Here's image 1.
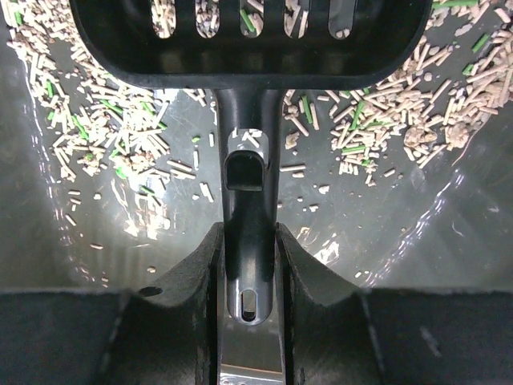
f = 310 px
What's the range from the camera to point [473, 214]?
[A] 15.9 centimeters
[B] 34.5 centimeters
[A] 15.9 centimeters
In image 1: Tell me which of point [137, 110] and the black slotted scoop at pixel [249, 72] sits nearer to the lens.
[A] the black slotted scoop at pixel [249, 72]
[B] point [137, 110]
[A] the black slotted scoop at pixel [249, 72]
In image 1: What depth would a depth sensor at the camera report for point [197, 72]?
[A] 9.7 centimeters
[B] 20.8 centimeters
[A] 9.7 centimeters
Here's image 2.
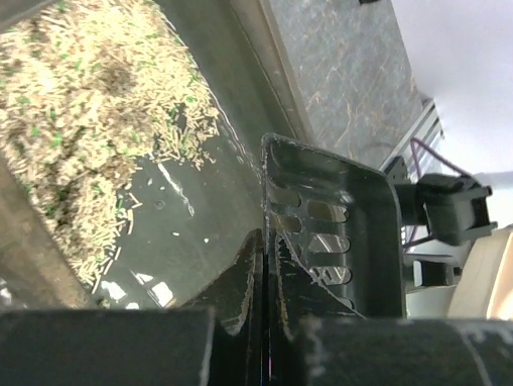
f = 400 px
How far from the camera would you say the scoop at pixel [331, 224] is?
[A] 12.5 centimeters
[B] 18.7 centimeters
[B] 18.7 centimeters
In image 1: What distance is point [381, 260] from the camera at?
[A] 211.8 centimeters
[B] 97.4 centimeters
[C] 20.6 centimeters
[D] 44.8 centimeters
[C] 20.6 centimeters
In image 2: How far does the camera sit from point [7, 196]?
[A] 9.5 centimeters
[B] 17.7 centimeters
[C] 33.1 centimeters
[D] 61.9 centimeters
[B] 17.7 centimeters
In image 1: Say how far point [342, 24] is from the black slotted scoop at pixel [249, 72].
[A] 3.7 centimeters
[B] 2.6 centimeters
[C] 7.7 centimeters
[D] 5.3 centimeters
[D] 5.3 centimeters
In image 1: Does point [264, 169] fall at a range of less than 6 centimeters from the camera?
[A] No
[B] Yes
[A] No
